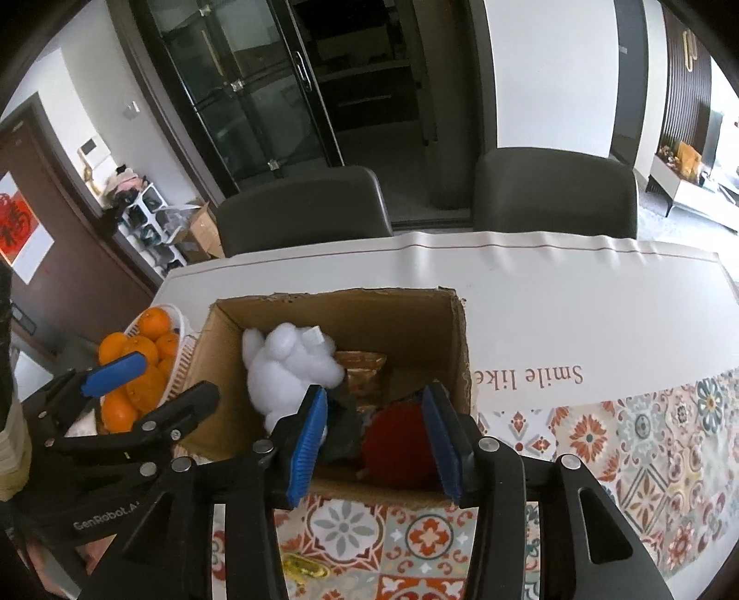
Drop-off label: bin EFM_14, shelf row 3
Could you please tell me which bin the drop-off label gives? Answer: The drop-off label gives bin EFM_14.
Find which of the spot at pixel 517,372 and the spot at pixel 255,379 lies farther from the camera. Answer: spot at pixel 517,372
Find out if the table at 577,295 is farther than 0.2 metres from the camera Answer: yes
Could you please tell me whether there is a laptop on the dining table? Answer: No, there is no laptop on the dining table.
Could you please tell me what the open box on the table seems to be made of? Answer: It seems to be made of brown cardboard.
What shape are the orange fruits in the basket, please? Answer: Round, like balls
